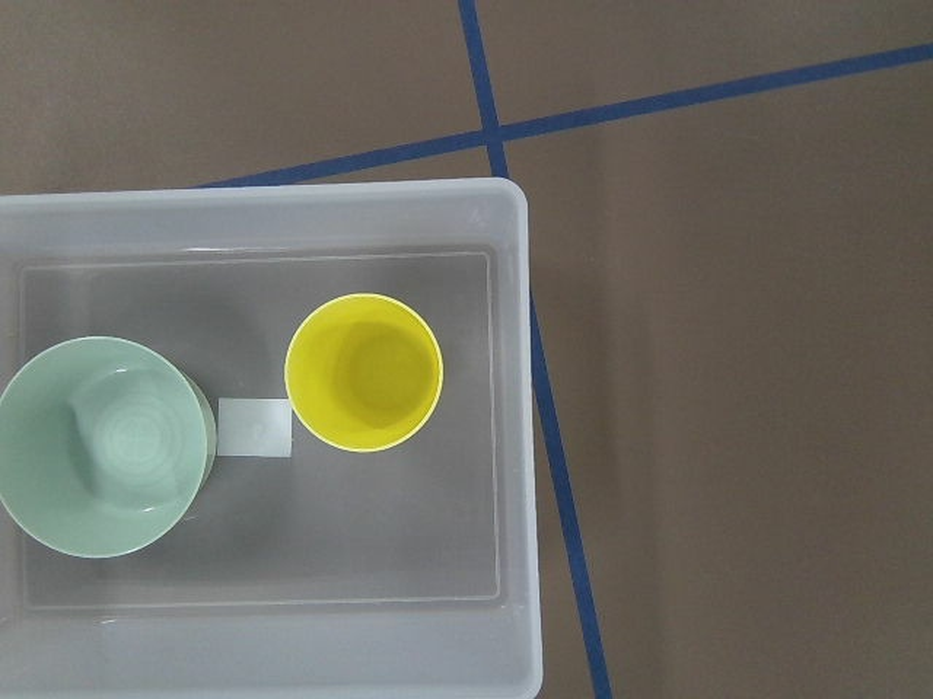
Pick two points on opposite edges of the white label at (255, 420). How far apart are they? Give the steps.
Actual span ~ 3.4 cm
Edges: (255, 399), (255, 456)
Apparent span = 456 - 399 = 57 px
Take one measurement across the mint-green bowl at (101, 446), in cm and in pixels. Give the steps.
Actual span ~ 12.0 cm
Edges: (107, 337), (107, 558)
Apparent span = 558 - 337 = 221 px
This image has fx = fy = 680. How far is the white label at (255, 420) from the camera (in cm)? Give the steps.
Depth = focal length * actual span / apparent span = 680 * 3.4 / 57 = 40.6 cm
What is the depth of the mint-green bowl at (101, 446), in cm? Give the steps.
Depth = focal length * actual span / apparent span = 680 * 12.0 / 221 = 36.9 cm
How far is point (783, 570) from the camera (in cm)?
39.9
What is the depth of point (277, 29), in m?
0.416
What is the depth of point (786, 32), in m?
0.410
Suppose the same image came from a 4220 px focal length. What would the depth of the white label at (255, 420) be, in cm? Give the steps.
Depth = focal length * actual span / apparent span = 4220 * 3.4 / 57 = 251.7 cm
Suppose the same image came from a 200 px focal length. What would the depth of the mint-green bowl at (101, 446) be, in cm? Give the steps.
Depth = focal length * actual span / apparent span = 200 * 12.0 / 221 = 10.9 cm
